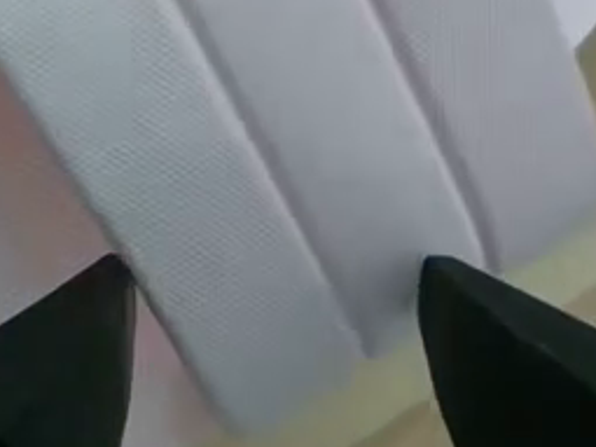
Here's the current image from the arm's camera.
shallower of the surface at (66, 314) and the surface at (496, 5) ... the surface at (66, 314)
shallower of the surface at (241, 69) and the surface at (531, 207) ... the surface at (241, 69)
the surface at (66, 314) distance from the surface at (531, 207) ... 7.4 centimeters
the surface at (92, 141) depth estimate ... 9.7 centimeters
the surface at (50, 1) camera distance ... 9.1 centimeters
